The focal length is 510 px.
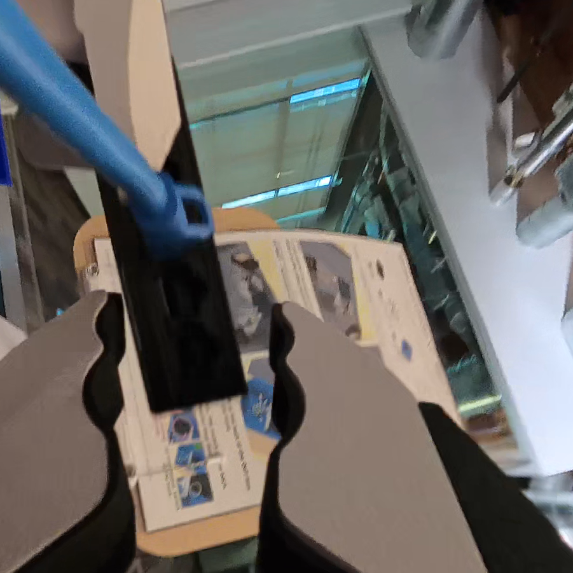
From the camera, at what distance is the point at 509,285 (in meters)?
3.140

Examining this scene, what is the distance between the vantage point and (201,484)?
0.443 meters

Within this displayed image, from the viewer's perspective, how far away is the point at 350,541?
67mm

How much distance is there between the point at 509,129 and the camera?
352.6 cm

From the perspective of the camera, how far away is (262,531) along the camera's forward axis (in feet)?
0.239

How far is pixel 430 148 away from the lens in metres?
3.437

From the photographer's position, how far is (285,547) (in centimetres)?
6.7
